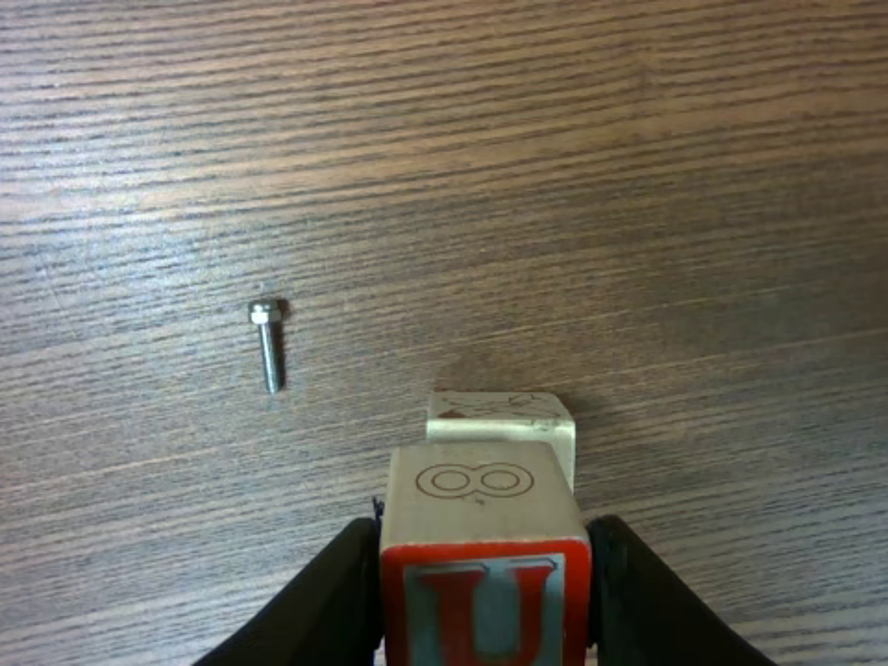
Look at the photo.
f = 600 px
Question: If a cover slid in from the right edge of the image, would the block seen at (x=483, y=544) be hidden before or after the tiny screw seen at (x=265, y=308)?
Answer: Before

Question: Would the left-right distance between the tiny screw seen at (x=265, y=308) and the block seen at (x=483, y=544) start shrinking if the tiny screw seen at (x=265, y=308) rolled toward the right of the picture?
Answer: Yes

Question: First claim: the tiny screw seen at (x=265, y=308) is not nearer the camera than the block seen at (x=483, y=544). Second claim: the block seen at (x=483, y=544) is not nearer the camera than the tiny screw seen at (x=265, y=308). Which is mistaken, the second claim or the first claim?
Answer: The second claim

